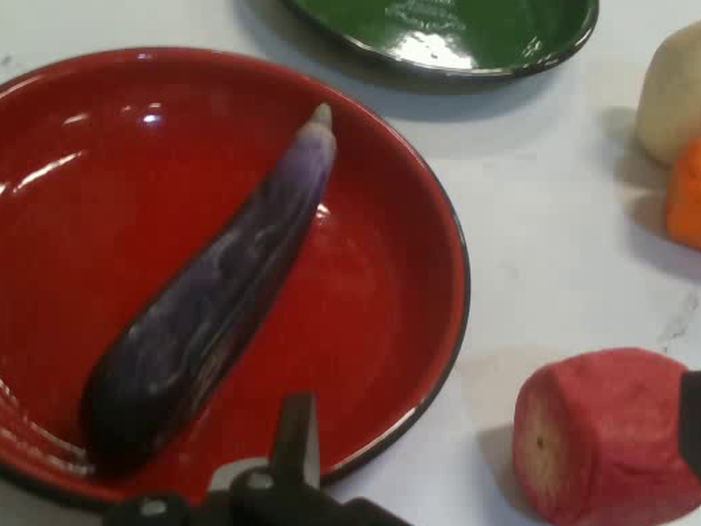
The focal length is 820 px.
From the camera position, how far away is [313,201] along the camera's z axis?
1.250 feet

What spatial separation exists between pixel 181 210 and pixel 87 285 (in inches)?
2.37

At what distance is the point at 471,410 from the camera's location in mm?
365

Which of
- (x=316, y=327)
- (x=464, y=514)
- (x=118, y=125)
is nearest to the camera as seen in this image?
(x=464, y=514)

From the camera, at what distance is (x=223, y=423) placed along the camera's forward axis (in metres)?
0.332

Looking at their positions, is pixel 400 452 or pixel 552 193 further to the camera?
pixel 552 193

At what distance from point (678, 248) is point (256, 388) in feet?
0.824

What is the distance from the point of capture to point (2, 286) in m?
0.350

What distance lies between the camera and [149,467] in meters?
0.313

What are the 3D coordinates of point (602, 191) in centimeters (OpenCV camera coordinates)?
(14.3, -4.0, 46.9)

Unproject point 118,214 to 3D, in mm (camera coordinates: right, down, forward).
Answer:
(-109, -23, 386)

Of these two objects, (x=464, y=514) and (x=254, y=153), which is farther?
(x=254, y=153)

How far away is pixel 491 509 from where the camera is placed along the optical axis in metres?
0.339

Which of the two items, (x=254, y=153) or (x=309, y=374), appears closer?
(x=309, y=374)

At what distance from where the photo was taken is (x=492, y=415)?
1.201ft

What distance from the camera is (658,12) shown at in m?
0.594

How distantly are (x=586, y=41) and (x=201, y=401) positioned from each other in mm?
330

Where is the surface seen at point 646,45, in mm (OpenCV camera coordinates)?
(201, -148, 566)

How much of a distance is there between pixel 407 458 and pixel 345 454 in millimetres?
49

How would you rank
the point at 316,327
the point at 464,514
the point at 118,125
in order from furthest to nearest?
the point at 118,125 → the point at 316,327 → the point at 464,514

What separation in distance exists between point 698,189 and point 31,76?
327 mm

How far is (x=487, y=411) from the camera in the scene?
367mm

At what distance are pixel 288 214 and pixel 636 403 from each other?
165 millimetres
